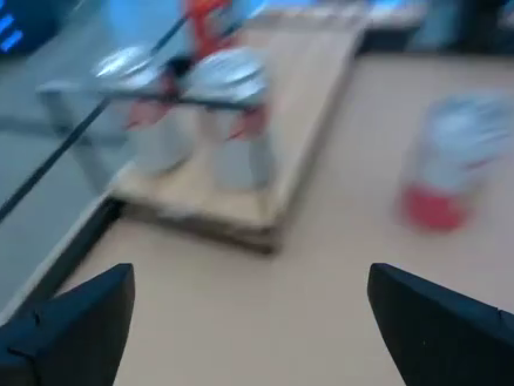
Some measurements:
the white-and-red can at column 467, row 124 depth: 0.289 m
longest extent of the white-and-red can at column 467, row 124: 0.129 m
